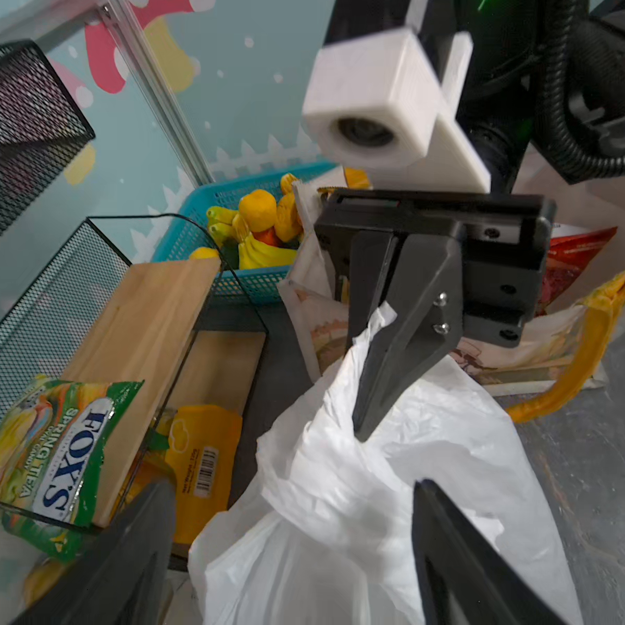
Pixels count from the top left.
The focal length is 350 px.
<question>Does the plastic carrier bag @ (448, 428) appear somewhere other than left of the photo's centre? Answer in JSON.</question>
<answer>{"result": "yes"}</answer>
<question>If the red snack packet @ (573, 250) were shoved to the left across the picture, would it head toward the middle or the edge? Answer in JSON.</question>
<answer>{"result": "the middle"}</answer>
